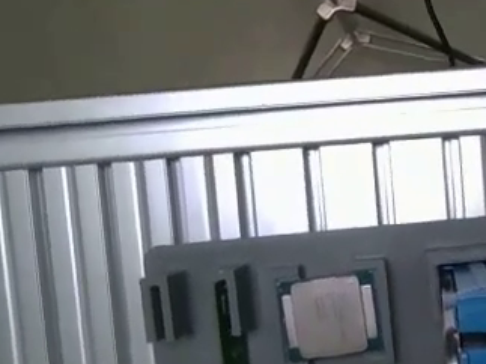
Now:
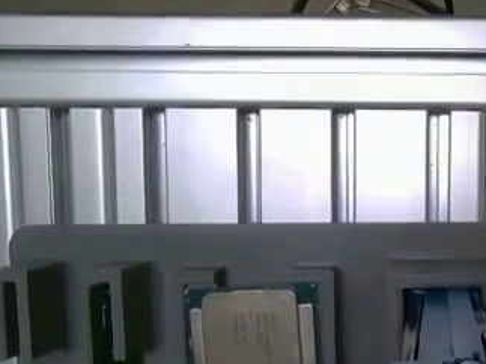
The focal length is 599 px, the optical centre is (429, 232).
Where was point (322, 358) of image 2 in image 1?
[381, 324]
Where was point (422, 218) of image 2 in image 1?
[444, 217]
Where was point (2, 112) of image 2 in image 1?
[131, 164]
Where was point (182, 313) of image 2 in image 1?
[276, 299]
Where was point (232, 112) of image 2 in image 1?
[298, 150]
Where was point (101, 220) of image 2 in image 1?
[208, 236]
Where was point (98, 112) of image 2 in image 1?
[201, 158]
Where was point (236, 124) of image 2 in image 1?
[302, 158]
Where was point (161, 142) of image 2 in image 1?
[248, 175]
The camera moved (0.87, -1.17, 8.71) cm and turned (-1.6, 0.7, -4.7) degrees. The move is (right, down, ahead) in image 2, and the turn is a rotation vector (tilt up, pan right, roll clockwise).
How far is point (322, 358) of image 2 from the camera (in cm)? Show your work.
Match in image 1: (381, 324)
Lens distortion: small
Without the rotation = (381, 324) rotated by (1.6, -0.7, 4.7) degrees = (367, 303)
Parallax in y = 303 - 358 = -55 px
Pixels from centre = 303 - 232 = 71 px
Depth = (focal length * move down - pixels from centre * move ahead) / parallax = (599 * (-1.17) - 71 * 8.71) / (-55) = (-700.83 - 618.41) / (-55) = -1319.24 / (-55) = 24.0 cm
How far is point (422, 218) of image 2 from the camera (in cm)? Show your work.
Match in image 1: (444, 217)
Lens distortion: small
Without the rotation = (444, 217) rotated by (1.6, -0.7, 4.7) degrees = (439, 201)
Parallax in x = 439 - 422 = 17 px
Pixels from centre = 439 - 429 = 10 px
Depth = (focal length * move right - pixels from centre * move ahead) / parallax = (599 * 0.87 - 10 * 8.71) / 17 = (521.13 - 87.1) / 17 = 434.03 / 17 = 25.5 cm
